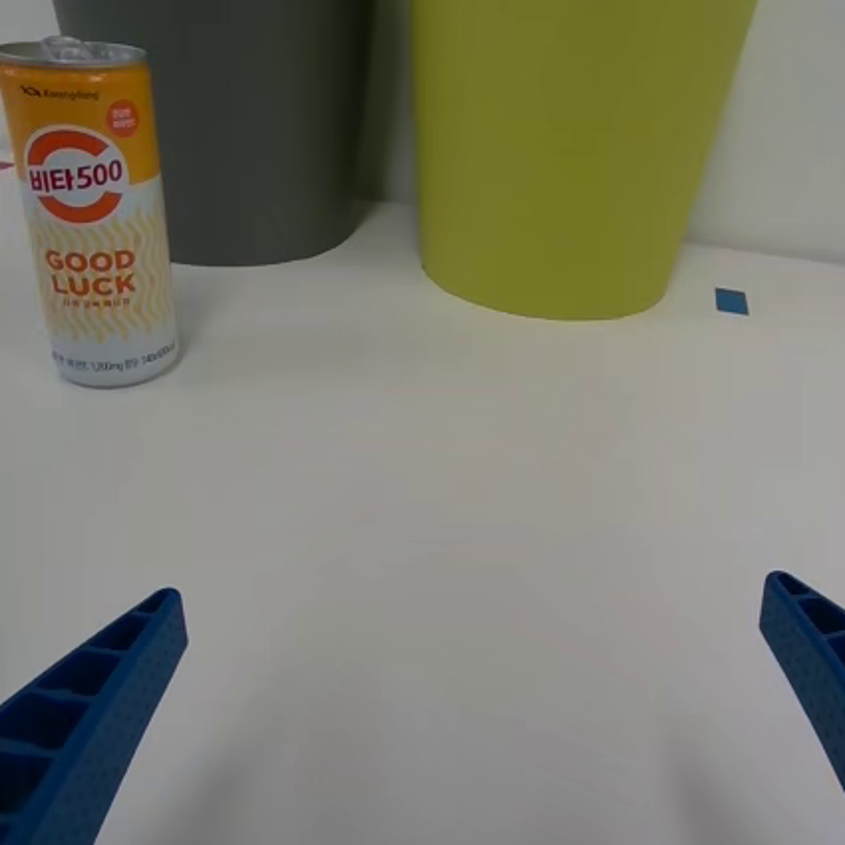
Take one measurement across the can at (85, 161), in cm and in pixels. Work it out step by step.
True size ≈ 14.0 cm
Edges: (68, 38), (118, 385)
Size in the image = sqrt((118 - 68)^2 + (385 - 38)^2) = 351 px
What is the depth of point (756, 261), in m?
0.551
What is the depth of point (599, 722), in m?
0.212
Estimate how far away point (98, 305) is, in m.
0.311
